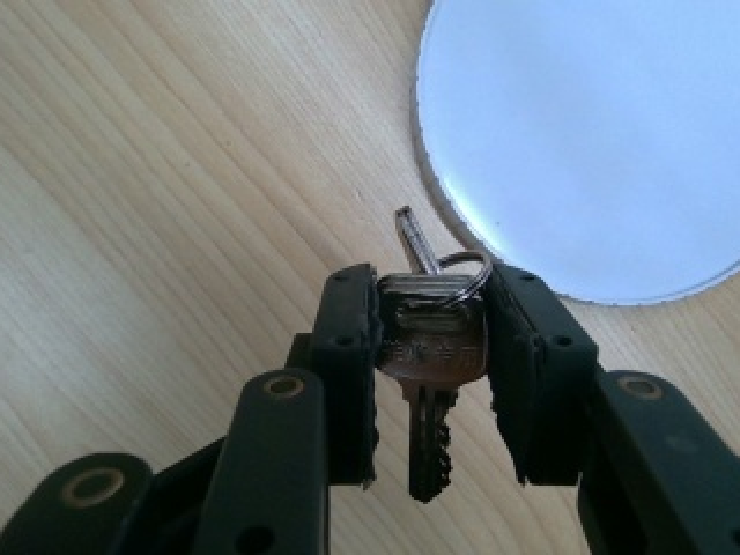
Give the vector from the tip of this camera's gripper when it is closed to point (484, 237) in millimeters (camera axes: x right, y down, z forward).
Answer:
(31, -22, 81)

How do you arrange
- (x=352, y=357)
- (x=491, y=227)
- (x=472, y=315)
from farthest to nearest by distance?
1. (x=491, y=227)
2. (x=472, y=315)
3. (x=352, y=357)

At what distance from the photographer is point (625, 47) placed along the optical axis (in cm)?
20.1

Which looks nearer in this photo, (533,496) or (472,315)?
(472,315)

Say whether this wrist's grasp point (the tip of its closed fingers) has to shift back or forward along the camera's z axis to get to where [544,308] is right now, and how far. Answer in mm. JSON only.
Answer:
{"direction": "back", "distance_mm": 28}

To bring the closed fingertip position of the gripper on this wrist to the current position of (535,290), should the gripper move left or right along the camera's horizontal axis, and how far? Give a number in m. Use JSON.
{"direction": "right", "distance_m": 0.018}

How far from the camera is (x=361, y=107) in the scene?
8.08 inches

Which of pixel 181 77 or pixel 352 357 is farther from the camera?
pixel 181 77

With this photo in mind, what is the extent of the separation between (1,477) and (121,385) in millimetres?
59

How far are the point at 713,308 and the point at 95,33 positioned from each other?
0.280m

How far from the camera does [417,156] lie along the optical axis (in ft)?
0.676

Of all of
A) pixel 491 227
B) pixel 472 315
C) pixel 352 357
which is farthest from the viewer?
pixel 491 227

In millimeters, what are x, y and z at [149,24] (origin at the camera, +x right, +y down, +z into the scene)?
(-88, -101, 203)

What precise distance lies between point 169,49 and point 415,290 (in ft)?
0.536

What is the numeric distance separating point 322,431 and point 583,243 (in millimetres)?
163

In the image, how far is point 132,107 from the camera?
0.667 feet

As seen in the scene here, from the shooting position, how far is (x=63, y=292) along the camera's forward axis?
203 mm

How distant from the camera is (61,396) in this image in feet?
0.668

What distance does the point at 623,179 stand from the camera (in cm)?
19.9

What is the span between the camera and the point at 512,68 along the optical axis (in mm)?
198

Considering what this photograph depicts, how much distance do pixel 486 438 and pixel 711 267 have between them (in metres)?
0.115

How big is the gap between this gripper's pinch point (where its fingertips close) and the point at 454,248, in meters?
0.099

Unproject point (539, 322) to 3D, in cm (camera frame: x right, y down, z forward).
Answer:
(2.7, 0.7, 8.0)

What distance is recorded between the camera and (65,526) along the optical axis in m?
0.051

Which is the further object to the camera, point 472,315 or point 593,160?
point 593,160

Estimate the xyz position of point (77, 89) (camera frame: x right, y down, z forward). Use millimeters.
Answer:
(-116, -75, 203)

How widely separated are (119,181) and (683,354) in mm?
245
